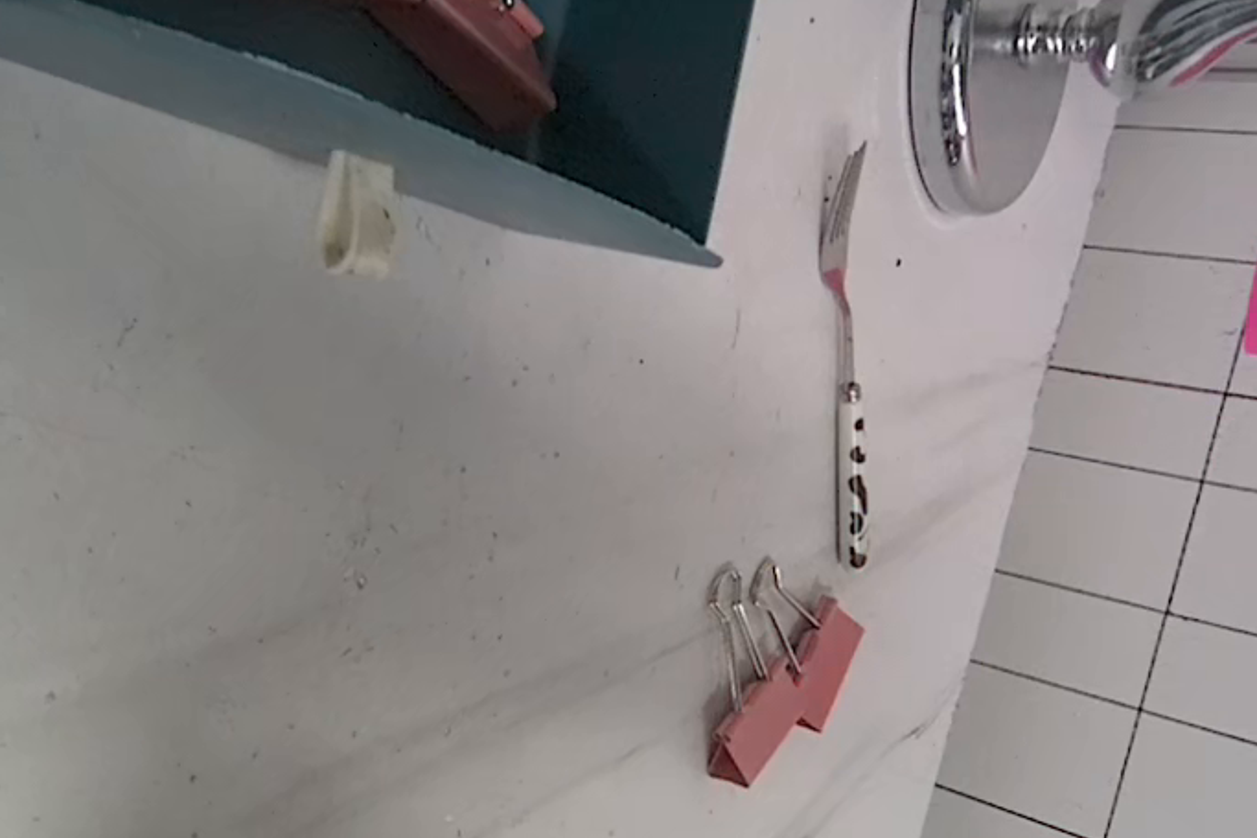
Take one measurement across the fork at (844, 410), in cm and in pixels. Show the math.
True size ~ 17.0 cm
Edge pixels: (841, 166), (847, 568)
Size in the image = sqrt((847 - 841)**2 + (568 - 166)**2) = 402 px
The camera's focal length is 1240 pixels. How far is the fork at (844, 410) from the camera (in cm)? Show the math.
Depth = focal length * true size / size in the image = 1240 * 17.0 / 402 = 52.4 cm
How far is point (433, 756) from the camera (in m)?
0.367
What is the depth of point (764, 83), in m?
0.434
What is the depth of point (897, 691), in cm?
68.3
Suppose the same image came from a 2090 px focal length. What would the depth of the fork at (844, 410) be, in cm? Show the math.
Depth = focal length * true size / size in the image = 2090 * 17.0 / 402 = 88.4 cm
